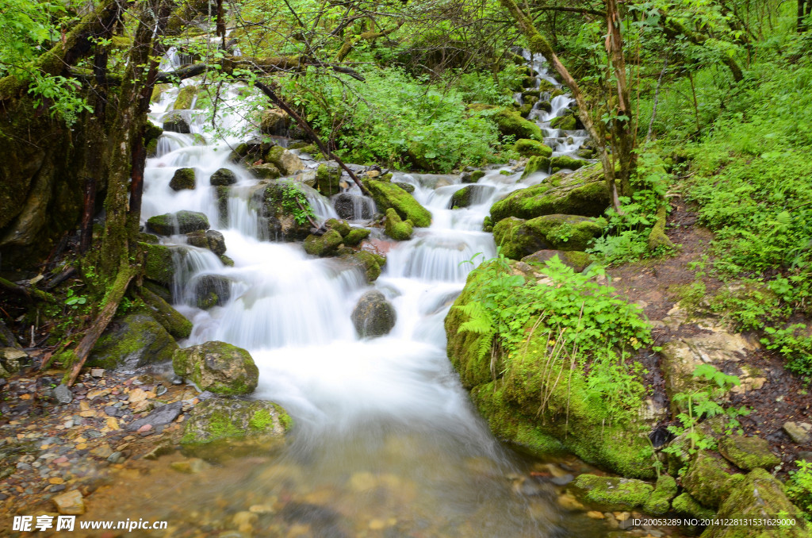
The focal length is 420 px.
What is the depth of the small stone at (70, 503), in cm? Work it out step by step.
Edges: (52, 499), (83, 499)
Actual span ≈ 23.6 cm
Span in the image = 83 - 52 = 31 px
Distance from the camera = focal length * actual span / span in the image = 420 * 23.6 / 31 = 319.7 cm
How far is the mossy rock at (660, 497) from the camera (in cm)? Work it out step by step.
Edges: (672, 476), (651, 514)
Actual span ≈ 32.4 cm
Span in the image = sqrt((672 - 651)^2 + (514 - 476)^2) = 43 px
Distance from the camera = focal length * actual span / span in the image = 420 * 32.4 / 43 = 316.5 cm
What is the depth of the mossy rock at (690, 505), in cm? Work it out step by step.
Edges: (676, 496), (709, 518)
Actual span ≈ 29.0 cm
Span in the image = sqrt((709 - 676)^2 + (518 - 496)^2) = 40 px
Distance from the camera = focal length * actual span / span in the image = 420 * 29.0 / 40 = 304.5 cm
